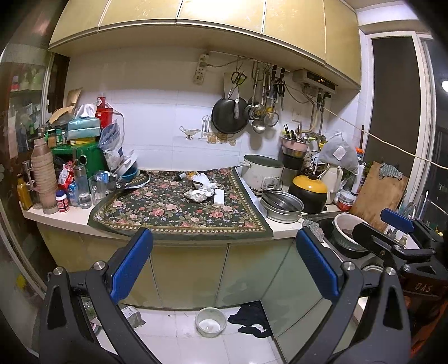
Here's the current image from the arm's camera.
> Point 309,111 is how far from the floral cloth at 168,213? Give it in mm.
1197 millimeters
> In the actual world, point 314,172 is how far from point 355,99? Give it in mm.
672 millimeters
> Find the distance between point 332,207 and the camera. Give it in mm.
992 millimeters
